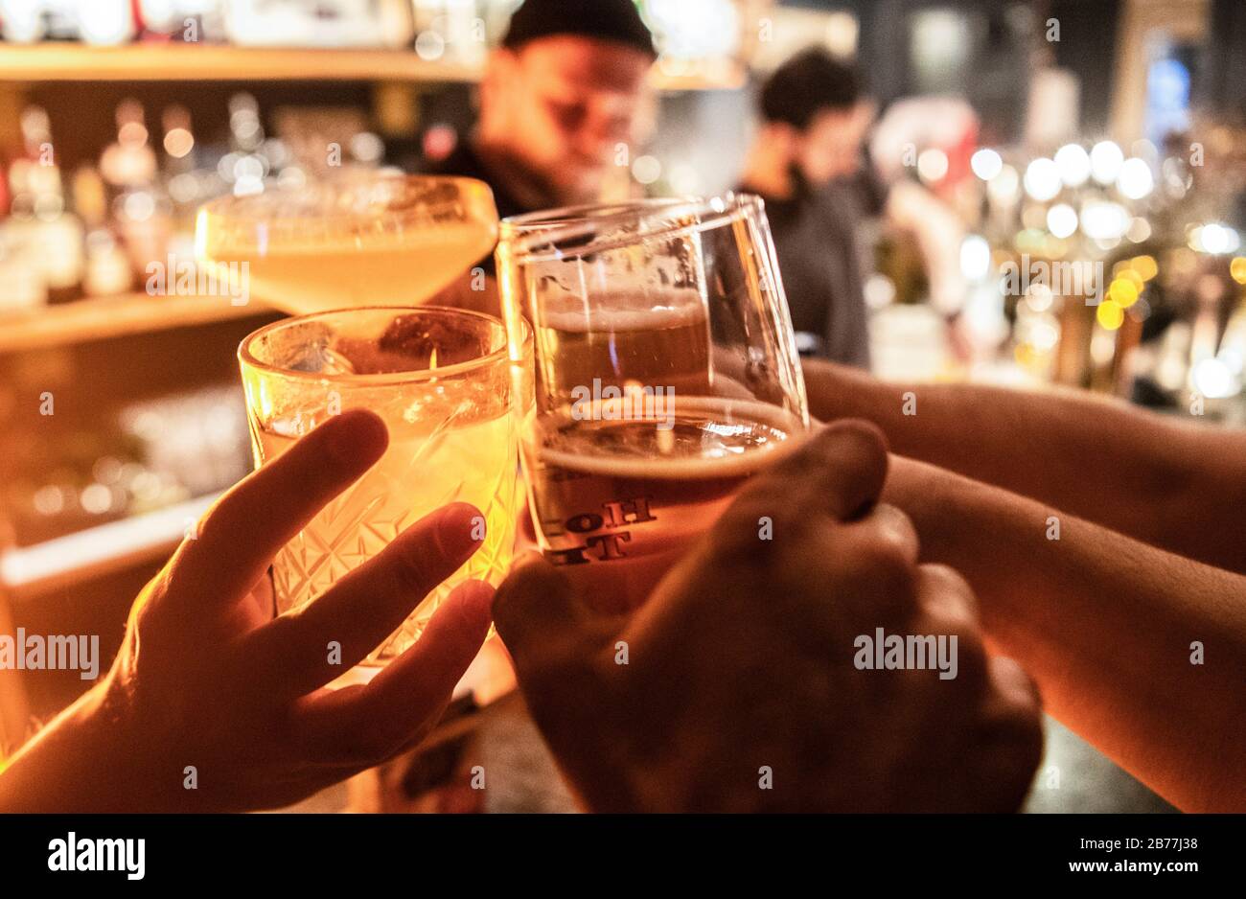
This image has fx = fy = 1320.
- Could you tell me the width of the beer glass located at (647, 378)?
- 7.5 cm
- How far apart, point to point, are the beer glass located at (647, 378) and the coupe glass with foam located at (349, 241)?
- 17.7 cm
- What's the camera's distance to the beer glass located at (647, 378)?
- 33.8 cm
